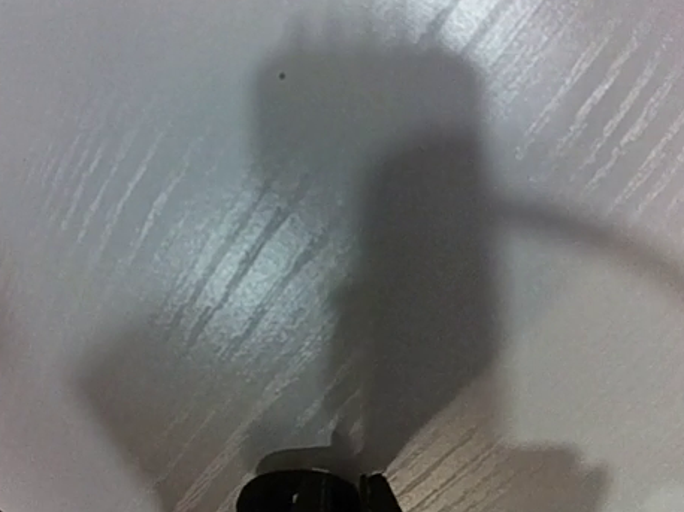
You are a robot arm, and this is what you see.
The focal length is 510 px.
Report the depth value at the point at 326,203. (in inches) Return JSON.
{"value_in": 3.3}
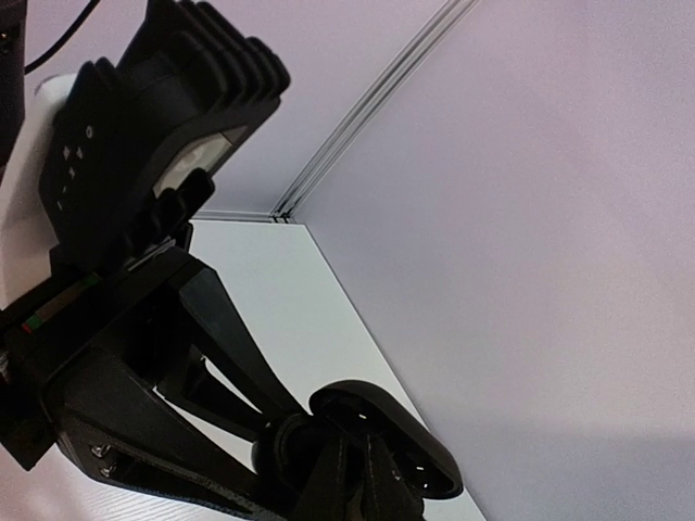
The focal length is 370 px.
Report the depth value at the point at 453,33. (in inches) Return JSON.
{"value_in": 22.4}
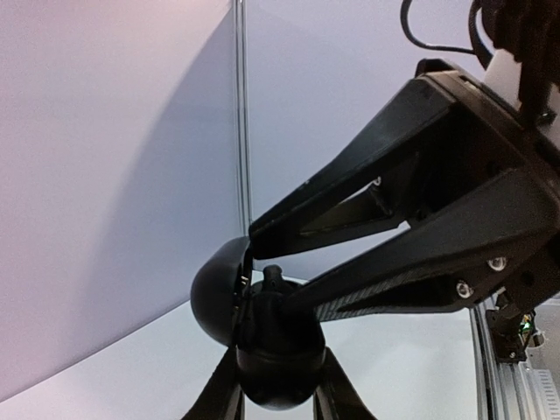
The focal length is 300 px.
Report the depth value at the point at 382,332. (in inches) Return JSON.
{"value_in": 23.0}
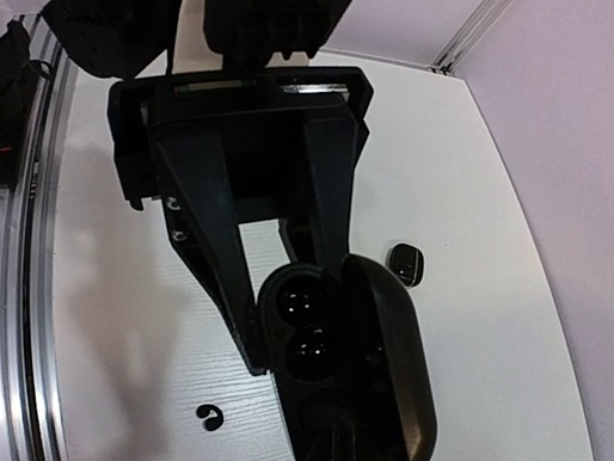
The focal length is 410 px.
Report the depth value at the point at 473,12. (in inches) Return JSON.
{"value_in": 26.4}
